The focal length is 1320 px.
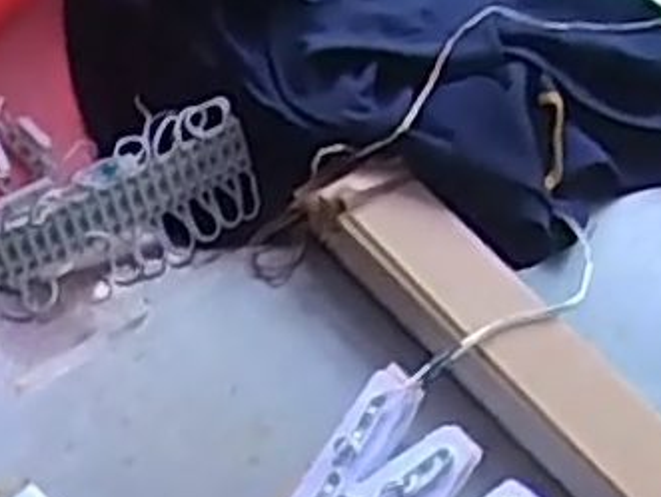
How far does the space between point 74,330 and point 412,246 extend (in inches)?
6.14

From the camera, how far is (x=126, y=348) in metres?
0.582

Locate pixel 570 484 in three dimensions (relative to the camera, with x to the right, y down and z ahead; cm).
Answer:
(9.9, 9.8, 55.8)

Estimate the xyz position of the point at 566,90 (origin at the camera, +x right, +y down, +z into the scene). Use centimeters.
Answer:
(11.7, -7.9, 66.6)

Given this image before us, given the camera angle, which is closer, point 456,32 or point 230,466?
point 230,466

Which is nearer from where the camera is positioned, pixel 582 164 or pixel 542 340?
pixel 542 340

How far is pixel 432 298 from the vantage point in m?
0.592

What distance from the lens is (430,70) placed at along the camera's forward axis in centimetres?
63.4

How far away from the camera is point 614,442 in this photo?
1.822 feet

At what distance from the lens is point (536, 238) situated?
59.6 cm

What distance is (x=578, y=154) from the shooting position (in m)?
0.653

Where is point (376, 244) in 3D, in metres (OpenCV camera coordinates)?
(0.021, -0.002, 0.598)

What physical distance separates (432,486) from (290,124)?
0.188m

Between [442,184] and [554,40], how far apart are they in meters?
0.128

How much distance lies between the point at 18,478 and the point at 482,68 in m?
0.290

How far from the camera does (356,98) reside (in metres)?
0.619

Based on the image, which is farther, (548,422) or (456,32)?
(456,32)

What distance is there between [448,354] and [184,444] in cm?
11.7

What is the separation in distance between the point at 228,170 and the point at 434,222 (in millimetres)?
100

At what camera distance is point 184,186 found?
0.607 m

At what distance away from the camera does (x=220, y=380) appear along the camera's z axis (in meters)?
0.575
